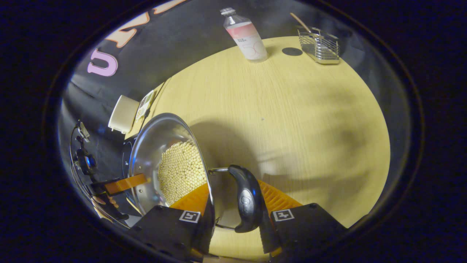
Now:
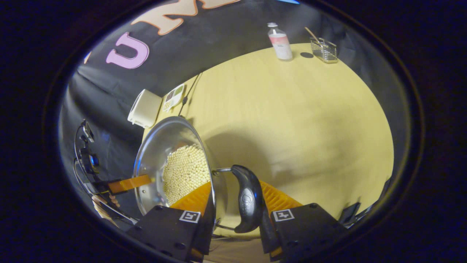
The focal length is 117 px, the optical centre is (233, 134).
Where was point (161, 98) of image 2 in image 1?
[138, 103]
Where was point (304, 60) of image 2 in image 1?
[286, 59]
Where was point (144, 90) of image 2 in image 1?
[121, 96]
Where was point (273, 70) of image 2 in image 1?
[233, 78]
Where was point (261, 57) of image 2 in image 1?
[229, 58]
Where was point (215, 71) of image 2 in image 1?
[180, 77]
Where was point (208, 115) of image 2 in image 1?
hidden
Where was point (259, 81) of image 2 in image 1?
[210, 96]
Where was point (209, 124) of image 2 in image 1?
hidden
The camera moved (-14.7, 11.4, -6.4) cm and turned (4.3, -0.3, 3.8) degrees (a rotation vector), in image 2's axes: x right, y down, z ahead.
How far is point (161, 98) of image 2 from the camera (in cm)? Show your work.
Match in image 1: (138, 103)
Lens distortion: too large to triangulate
Depth by eye ≈ 61.5 cm
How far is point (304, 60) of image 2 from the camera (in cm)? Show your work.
Match in image 1: (286, 59)
Lens distortion: too large to triangulate
Depth by eye ≈ 28.6 cm
